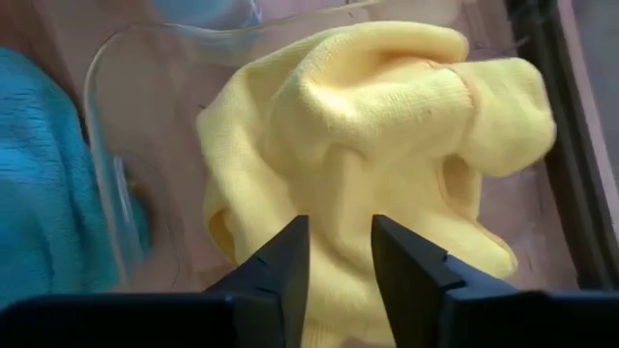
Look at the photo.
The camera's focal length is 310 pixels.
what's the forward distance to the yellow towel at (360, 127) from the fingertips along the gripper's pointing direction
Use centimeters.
2.9 cm
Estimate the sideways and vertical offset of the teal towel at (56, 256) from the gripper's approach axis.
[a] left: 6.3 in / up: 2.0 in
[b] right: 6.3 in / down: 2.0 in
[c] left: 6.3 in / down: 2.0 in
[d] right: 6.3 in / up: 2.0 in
c
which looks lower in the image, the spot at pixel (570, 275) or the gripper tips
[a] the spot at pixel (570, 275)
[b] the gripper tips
a
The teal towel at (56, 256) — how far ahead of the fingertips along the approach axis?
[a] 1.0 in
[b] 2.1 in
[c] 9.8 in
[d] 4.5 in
b
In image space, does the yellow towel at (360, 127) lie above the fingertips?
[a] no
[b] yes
b
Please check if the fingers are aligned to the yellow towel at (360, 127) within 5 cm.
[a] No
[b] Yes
b
